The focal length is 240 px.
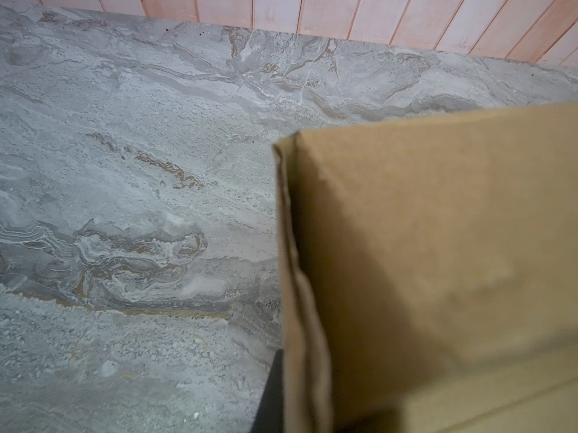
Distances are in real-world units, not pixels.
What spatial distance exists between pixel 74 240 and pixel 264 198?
0.539 feet

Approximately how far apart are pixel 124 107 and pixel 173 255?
167 mm

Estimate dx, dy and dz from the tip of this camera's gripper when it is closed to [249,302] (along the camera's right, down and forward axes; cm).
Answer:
(-3.4, 1.5, 11.2)

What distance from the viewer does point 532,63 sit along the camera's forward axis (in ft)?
1.361

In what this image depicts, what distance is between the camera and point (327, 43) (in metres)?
0.354

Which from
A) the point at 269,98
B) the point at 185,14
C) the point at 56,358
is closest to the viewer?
the point at 56,358

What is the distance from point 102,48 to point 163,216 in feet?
0.723

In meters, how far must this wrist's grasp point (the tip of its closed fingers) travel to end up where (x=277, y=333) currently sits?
0.112

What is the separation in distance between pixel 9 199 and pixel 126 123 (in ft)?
0.371

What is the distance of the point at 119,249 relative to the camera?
0.208 metres

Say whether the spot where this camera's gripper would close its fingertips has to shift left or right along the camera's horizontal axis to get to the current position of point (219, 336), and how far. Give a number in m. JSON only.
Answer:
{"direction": "left", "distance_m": 0.056}

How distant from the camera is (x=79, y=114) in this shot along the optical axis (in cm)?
25.3

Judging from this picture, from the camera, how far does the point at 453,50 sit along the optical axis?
399 millimetres

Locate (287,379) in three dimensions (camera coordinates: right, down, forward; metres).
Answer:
(0.000, 0.048, 0.075)

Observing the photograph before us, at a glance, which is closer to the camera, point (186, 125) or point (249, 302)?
point (249, 302)

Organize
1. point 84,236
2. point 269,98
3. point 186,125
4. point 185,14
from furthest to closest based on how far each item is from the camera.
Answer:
point 185,14 → point 269,98 → point 186,125 → point 84,236

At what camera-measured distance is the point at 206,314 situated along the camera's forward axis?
19.7cm

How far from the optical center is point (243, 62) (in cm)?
31.4

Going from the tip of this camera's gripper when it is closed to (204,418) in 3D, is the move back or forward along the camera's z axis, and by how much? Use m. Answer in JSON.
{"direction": "forward", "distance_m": 0.078}

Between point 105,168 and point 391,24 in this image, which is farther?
point 391,24

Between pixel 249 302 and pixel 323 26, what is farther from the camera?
pixel 323 26

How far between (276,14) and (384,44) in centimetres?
17.2

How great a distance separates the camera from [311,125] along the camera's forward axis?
11.45 inches

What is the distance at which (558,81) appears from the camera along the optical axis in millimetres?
406

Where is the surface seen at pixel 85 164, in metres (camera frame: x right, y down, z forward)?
(-0.191, -0.046, 0.233)

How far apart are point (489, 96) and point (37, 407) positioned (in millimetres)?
584

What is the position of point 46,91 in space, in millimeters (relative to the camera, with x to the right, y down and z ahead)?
(-250, -121, 258)
